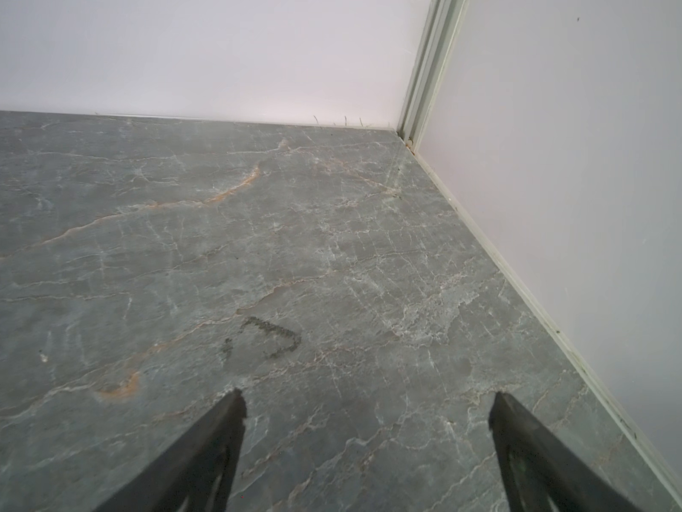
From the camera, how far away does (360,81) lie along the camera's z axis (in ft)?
1.399

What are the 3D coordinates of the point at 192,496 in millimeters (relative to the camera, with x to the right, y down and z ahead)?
(-38, 58, 80)

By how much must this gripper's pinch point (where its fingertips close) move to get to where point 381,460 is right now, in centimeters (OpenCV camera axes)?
(1.6, 6.1, 7.0)

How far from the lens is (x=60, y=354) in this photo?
18.2cm

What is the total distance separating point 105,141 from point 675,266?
0.529 m

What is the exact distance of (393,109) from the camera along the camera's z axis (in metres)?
0.473

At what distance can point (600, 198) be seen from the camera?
0.243 meters

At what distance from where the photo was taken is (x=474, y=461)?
0.557ft

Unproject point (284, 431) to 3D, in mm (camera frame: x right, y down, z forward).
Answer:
(-31, 93, 169)

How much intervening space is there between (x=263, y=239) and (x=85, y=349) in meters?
0.129

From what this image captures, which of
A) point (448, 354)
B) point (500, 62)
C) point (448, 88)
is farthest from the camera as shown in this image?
point (448, 88)

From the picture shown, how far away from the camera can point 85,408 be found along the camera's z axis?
6.54 inches

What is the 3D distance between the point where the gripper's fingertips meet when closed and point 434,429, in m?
0.112

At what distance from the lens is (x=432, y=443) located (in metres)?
0.173

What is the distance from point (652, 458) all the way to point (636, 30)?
0.332 metres

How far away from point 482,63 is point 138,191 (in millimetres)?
407

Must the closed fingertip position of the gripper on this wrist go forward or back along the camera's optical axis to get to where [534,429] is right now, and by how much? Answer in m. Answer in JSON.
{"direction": "back", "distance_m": 0.023}

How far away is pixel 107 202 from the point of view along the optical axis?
0.260 meters

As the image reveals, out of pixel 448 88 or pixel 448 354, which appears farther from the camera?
pixel 448 88

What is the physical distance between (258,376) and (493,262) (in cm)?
24.1

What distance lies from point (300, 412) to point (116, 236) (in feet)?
0.626

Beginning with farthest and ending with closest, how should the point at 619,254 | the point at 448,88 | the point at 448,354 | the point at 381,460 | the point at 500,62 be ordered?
the point at 448,88
the point at 500,62
the point at 619,254
the point at 448,354
the point at 381,460

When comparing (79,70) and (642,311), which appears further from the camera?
(79,70)

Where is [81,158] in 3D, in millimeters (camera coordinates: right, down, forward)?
(-241, -86, 291)

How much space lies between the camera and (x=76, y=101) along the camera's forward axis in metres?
0.351

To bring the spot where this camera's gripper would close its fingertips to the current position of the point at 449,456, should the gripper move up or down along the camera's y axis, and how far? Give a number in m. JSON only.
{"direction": "down", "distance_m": 0.065}

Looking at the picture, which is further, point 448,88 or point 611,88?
point 448,88
